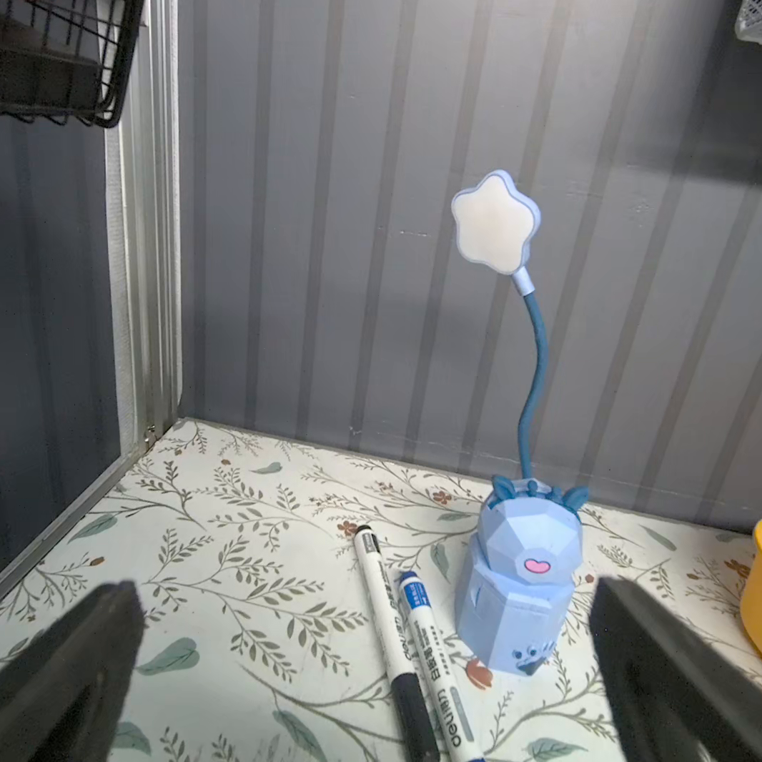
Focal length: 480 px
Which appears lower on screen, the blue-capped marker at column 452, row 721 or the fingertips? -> the blue-capped marker at column 452, row 721
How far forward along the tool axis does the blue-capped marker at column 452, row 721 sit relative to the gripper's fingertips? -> 0.067 meters
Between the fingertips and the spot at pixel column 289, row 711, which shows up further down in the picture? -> the spot at pixel column 289, row 711
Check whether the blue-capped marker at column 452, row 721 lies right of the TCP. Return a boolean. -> true
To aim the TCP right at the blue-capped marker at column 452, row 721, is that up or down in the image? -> down
